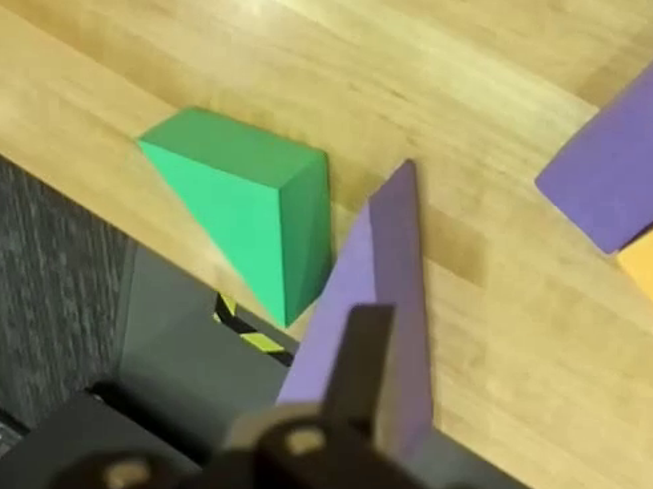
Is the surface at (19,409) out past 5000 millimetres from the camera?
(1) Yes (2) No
(2)
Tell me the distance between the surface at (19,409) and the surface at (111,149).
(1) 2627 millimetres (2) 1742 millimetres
(1)
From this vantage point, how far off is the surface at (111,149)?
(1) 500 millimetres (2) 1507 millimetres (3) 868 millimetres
(1)
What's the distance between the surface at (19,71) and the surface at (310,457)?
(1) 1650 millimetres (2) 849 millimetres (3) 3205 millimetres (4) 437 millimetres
(4)
